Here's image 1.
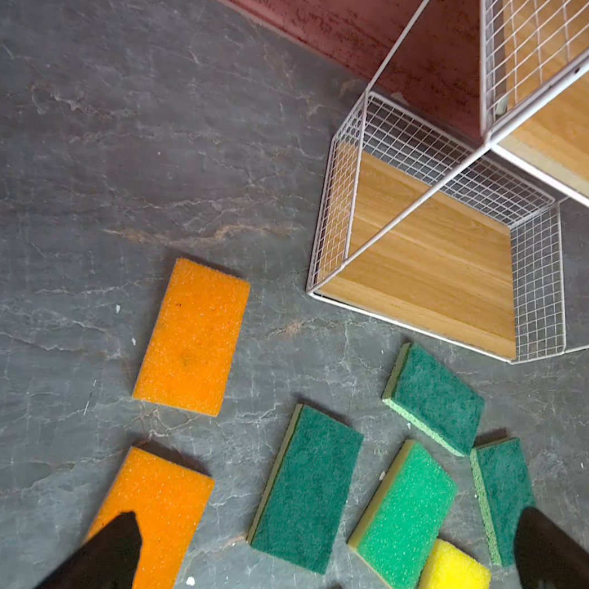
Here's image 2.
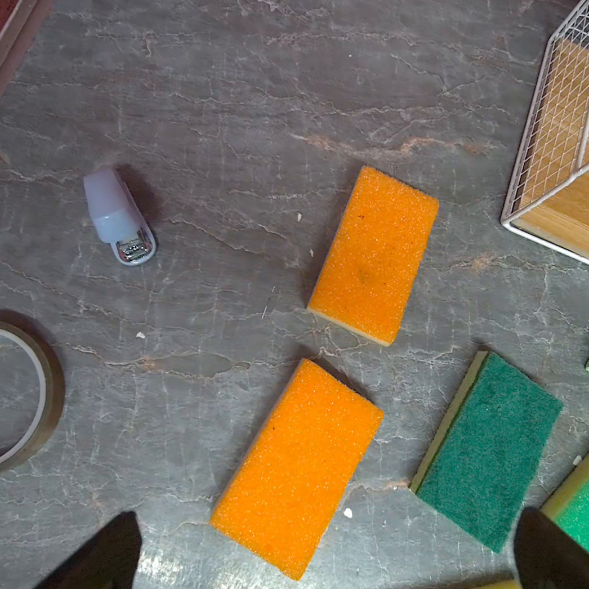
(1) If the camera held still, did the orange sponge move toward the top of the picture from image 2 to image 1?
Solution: yes
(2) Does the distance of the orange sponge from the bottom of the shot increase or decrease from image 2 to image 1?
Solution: increase
